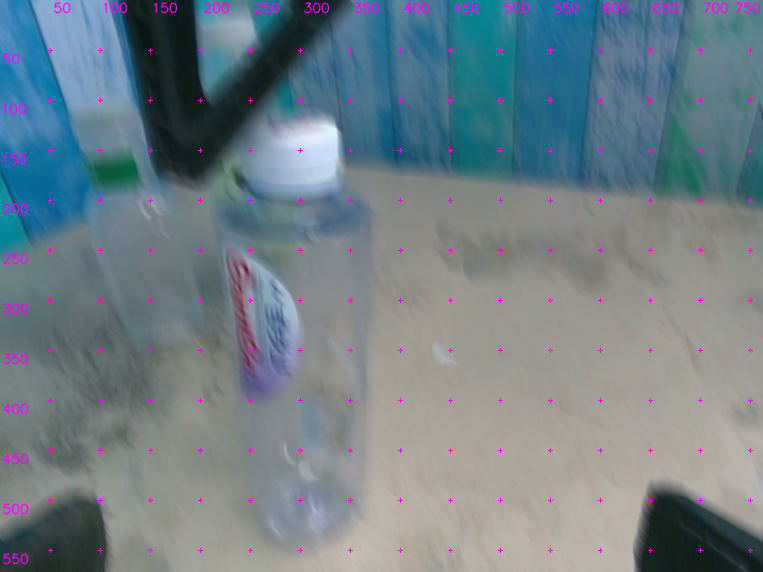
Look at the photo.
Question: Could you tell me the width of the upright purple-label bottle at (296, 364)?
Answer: ~2.0 inches

